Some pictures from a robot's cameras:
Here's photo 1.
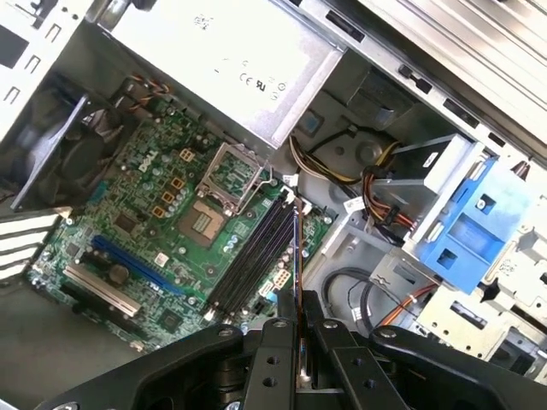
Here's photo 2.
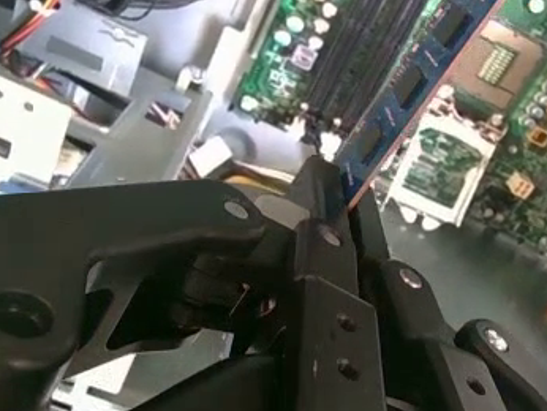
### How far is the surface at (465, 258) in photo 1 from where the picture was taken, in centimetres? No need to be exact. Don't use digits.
twenty-two centimetres

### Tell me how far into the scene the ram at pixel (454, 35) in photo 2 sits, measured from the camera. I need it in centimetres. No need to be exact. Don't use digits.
fourteen centimetres

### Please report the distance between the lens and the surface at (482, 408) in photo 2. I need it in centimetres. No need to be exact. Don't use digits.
eight centimetres

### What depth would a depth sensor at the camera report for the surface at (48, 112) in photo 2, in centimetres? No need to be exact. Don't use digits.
twenty-one centimetres

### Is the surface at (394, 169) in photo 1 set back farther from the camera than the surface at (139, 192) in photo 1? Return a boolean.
false

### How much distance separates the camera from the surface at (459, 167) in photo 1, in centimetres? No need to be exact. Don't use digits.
twenty-two centimetres

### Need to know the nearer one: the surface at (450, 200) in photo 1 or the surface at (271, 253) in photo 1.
the surface at (450, 200) in photo 1

